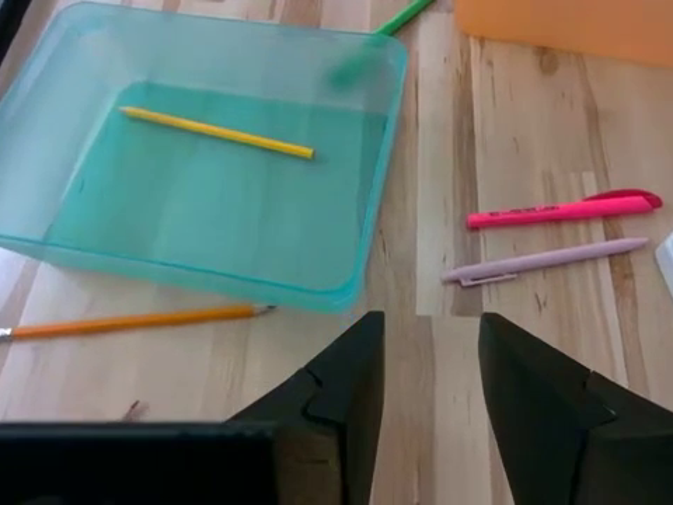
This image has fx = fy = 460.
Of the two upright gridlines in a rule-of-thirds overlay, which one, right or left, is more distant from the pink pen located at column 562, row 212? left
Suppose the pale pen located at column 543, row 263 gets bumped rightward in the photo. Does that move it toward the centre? no
Does the left side of the frame lie nearer to the pale pen located at column 543, row 263 than the right side does? no
